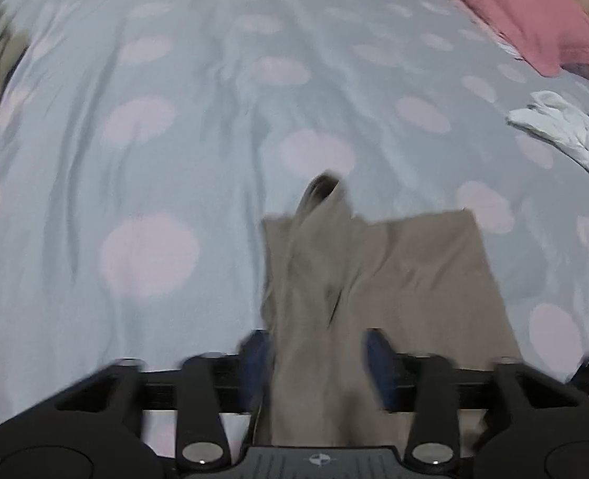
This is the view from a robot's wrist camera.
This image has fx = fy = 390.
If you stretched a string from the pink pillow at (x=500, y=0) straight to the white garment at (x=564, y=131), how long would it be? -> 553 mm
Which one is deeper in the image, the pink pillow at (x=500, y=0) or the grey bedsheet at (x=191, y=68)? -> the pink pillow
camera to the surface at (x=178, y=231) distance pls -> 279 mm
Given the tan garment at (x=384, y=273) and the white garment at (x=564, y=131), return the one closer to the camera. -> the tan garment
